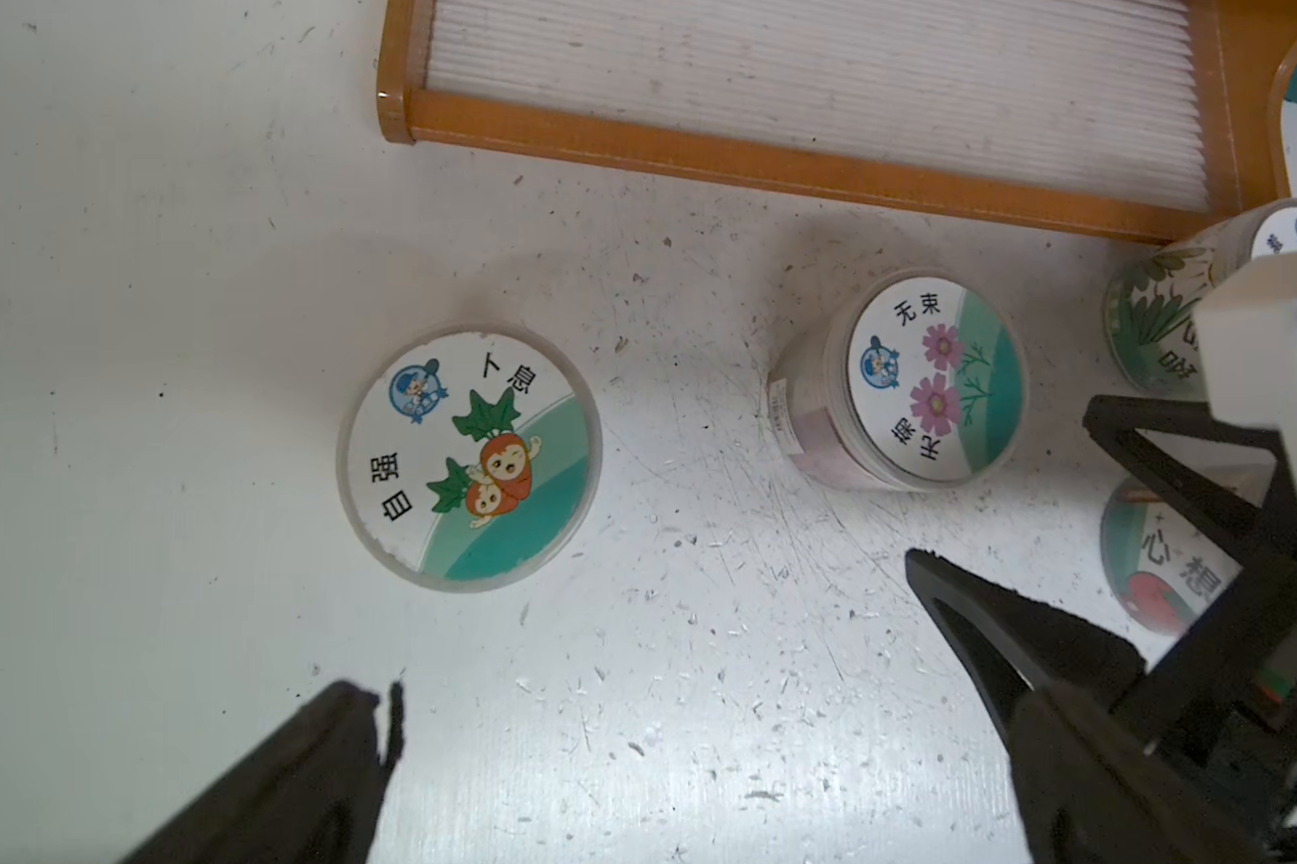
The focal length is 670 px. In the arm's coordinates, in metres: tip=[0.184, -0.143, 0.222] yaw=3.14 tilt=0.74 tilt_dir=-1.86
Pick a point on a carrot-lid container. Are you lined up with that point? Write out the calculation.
Carrot-lid container: at (469, 458)
Spot straight below the gripper: (580, 579)
Gap right in the picture ≈ -0.045 m
Gap up in the picture ≈ 0.044 m
Picture right, in the arm's axes = (cos(yaw), sin(yaw)) = (cos(3.14), sin(3.14)) = (-1.000, 0.002)
Picture up, in the arm's axes = (-sin(yaw), cos(yaw)) = (-0.002, -1.000)
Move = gap right * picture right + gap up * picture up = -0.045 * (-1.000, 0.002) + 0.044 * (-0.002, -1.000) = (0.045, -0.044) m
Target = tip + move = (0.184, -0.143) + (0.045, -0.044) = (0.229, -0.187) m
Distance to move = sqrt(0.045^2 + (-0.044)^2) = 0.063 m
Lined up (within 0.02 m)? 0.063 >= 0.02, so no
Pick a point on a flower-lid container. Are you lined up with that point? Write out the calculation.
Flower-lid container: at (927, 378)
Spot straight below the gripper: (580, 579)
Gap right in the picture ≈ 0.122 m
Gap up in the picture ≈ 0.074 m
Picture right, in the arm's axes = (cos(yaw), sin(yaw)) = (cos(3.14), sin(3.14)) = (-1.000, 0.002)
Picture up, in the arm's axes = (-sin(yaw), cos(yaw)) = (-0.002, -1.000)
Move = gap right * picture right + gap up * picture up = 0.122 * (-1.000, 0.002) + 0.074 * (-0.002, -1.000) = (-0.122, -0.074) m
Target = tip + move = (0.184, -0.143) + (-0.122, -0.074) = (0.062, -0.217) m
Distance to move = sqrt((-0.122)^2 + (-0.074)^2) = 0.143 m
Lined up (within 0.02 m)? 0.143 >= 0.02, so no
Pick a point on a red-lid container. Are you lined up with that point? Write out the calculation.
Red-lid container: at (1166, 562)
Spot straight below the gripper: (580, 579)
Gap right in the picture ≈ 0.273 m
Gap up in the picture ≈ 0.004 m
Picture right, in the arm's axes = (cos(yaw), sin(yaw)) = (cos(3.14), sin(3.14)) = (-1.000, 0.002)
Picture up, in the arm's axes = (-sin(yaw), cos(yaw)) = (-0.002, -1.000)
Move = gap right * picture right + gap up * picture up = 0.273 * (-1.000, 0.002) + 0.004 * (-0.002, -1.000) = (-0.273, -0.003) m
Target = tip + move = (0.184, -0.143) + (-0.273, -0.003) = (-0.089, -0.146) m
Distance to move = sqrt((-0.273)^2 + (-0.003)^2) = 0.273 m
Lined up (within 0.02 m)? 0.273 >= 0.02, so no
